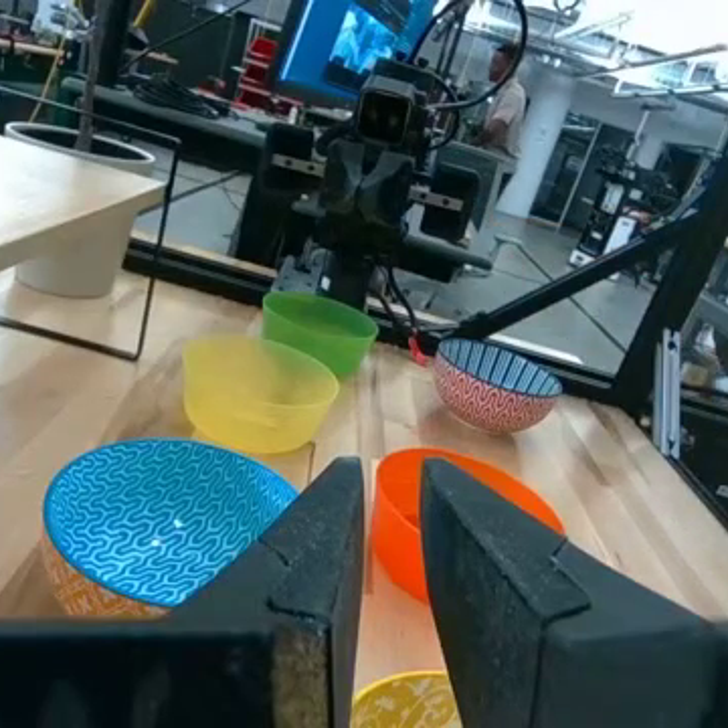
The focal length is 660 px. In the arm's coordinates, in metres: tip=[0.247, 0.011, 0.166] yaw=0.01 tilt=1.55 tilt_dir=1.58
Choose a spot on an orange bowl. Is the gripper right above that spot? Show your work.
Orange bowl: at (389, 557)
Spot straight below the gripper: below the picture
Offset right in the picture ~ 0.069 m
Offset up in the picture ~ 0.224 m
Picture right, in the arm's axes = (cos(yaw), sin(yaw)) = (cos(0.01), sin(0.01)) = (1.000, 0.010)
Picture up, in the arm's axes = (-sin(yaw), cos(yaw)) = (-0.010, 1.000)
Move = offset right * picture right + offset up * picture up = 0.069 * (1.000, 0.010) + 0.224 * (-0.010, 1.000) = (0.067, 0.225) m
Goal = tip + move = (0.247, 0.011) + (0.067, 0.225) = (0.314, 0.236) m
Distance to move = sqrt(0.067**2 + 0.225**2) = 0.235 m
Lined up (within 0.02 m)? 0.235 >= 0.02, so no
